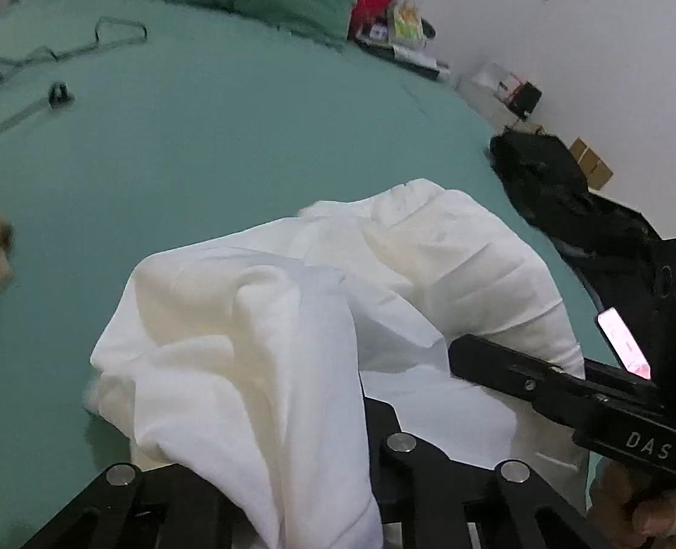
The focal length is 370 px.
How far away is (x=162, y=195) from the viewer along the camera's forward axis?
0.282m

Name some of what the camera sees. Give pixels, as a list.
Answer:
- white garment (380,264)

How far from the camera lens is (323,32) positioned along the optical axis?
940 mm

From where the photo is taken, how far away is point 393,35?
3.888 ft

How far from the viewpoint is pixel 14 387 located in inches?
5.42

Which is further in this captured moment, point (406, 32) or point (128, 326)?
point (406, 32)

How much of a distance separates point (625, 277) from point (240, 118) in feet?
2.464

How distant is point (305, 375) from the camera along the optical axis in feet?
0.258

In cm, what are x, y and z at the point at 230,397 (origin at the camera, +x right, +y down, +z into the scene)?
(-2.6, 3.0, 8.4)

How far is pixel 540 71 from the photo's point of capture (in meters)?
1.935

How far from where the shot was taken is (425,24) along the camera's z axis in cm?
127.2

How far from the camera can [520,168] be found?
0.725 m

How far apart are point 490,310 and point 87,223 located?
0.885 feet

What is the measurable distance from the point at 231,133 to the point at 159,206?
0.530 feet

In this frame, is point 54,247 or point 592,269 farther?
point 592,269

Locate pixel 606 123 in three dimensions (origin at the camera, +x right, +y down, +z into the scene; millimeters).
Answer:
(1579, -866, 1617)

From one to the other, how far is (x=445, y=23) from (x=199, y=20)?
5.440 ft

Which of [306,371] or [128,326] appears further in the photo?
[128,326]
